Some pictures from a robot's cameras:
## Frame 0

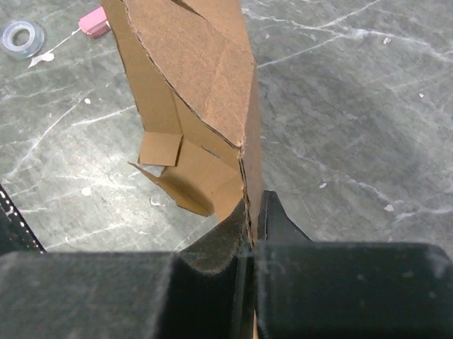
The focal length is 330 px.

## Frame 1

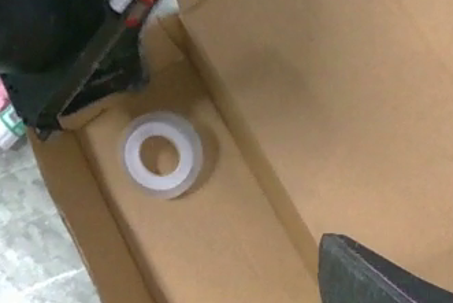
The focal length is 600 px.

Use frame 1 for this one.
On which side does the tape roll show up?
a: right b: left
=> b
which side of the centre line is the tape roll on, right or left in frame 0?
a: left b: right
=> a
